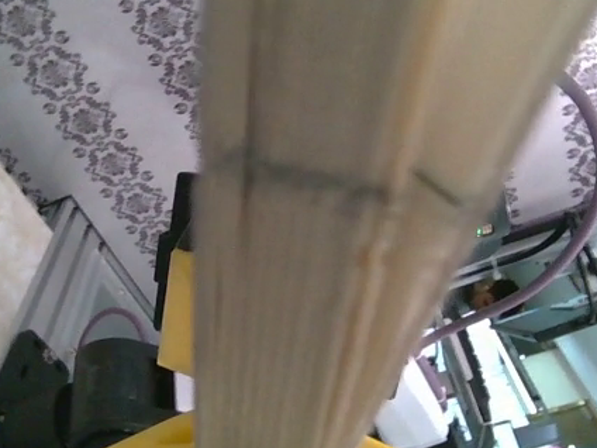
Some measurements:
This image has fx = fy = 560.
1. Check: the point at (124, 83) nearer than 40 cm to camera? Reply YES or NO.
NO.
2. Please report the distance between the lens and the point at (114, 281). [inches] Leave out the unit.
27.1
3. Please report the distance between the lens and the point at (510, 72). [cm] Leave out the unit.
4.9
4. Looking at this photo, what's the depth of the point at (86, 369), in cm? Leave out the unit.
38.2
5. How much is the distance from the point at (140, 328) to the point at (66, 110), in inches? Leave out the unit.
11.4
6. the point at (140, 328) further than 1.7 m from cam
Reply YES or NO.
NO.
